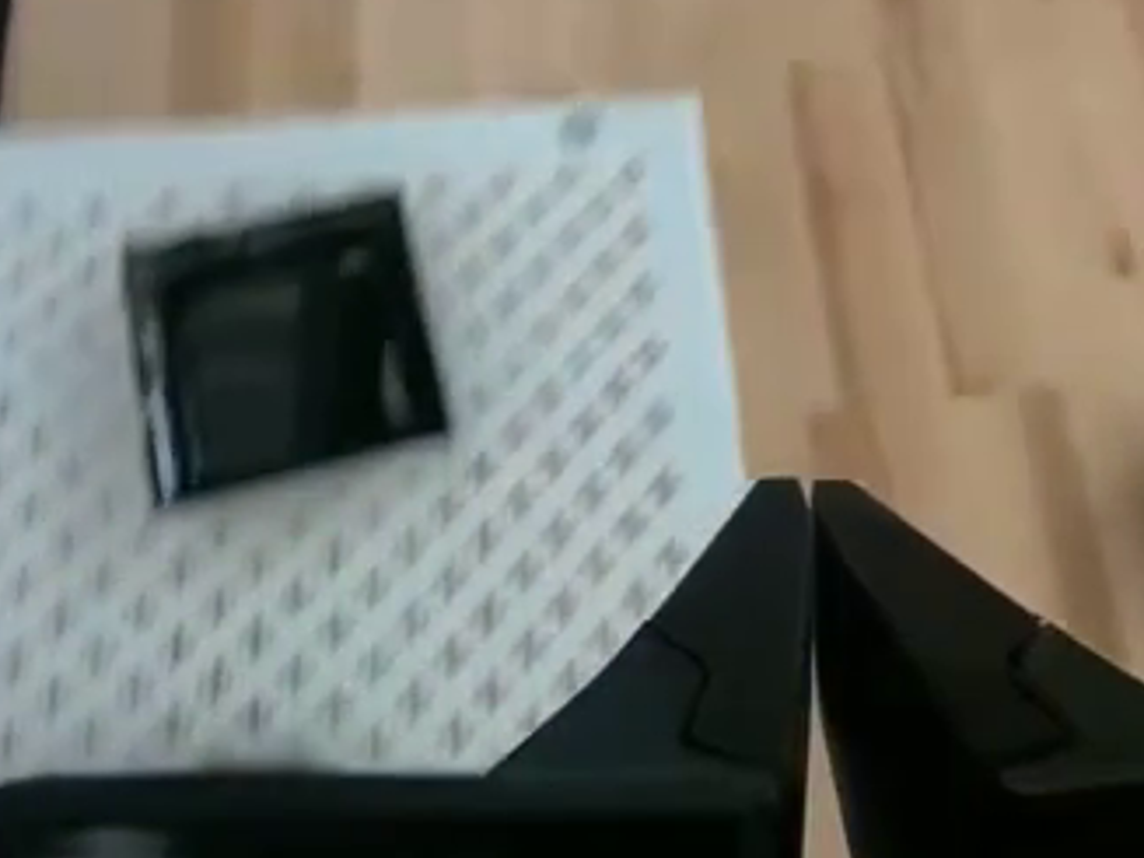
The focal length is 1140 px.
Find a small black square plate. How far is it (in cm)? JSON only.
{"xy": [285, 355], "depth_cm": 24.9}
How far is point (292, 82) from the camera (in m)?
0.466
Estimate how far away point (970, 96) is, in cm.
49.0
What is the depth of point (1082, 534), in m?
0.419
